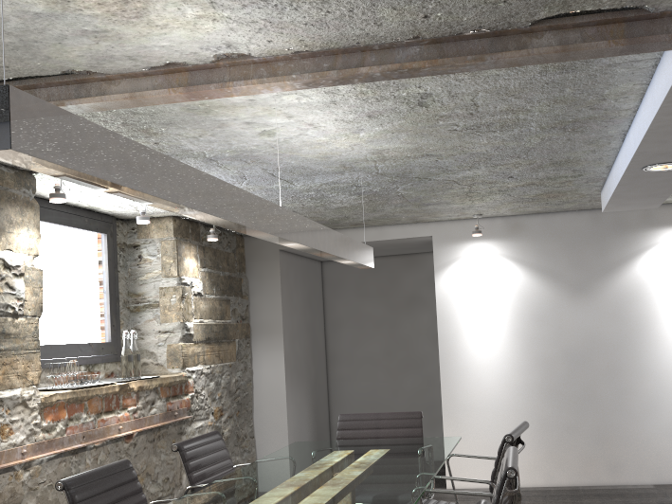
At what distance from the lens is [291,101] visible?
316cm

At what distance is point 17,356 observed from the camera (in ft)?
13.1

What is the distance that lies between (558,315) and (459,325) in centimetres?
79

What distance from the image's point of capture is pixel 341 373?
27.1 ft

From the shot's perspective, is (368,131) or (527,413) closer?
(368,131)

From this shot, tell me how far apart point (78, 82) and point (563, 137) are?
2.21 metres

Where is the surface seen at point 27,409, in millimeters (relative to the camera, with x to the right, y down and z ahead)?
(-1444, 742, 4016)

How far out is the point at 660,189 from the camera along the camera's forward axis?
473cm

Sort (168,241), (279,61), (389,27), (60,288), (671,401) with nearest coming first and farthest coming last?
(389,27) < (279,61) < (60,288) < (168,241) < (671,401)

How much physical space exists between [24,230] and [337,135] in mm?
1606

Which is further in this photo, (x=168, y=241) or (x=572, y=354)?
(x=572, y=354)

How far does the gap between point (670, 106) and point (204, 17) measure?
163 cm

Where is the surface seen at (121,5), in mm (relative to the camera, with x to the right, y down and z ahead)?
(-544, -629, 2227)

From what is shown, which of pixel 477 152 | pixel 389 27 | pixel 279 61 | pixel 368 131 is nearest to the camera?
pixel 389 27

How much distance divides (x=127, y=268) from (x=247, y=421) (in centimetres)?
176

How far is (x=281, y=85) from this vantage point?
2.66 metres

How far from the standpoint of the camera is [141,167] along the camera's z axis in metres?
1.96

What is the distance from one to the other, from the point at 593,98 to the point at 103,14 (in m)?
1.89

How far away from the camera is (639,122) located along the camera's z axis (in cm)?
345

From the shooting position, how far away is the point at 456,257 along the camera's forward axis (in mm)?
6711

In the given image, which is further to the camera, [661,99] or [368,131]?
[368,131]

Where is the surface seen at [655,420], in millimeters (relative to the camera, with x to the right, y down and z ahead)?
(2445, 1286, 6235)

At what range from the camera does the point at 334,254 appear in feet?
12.1
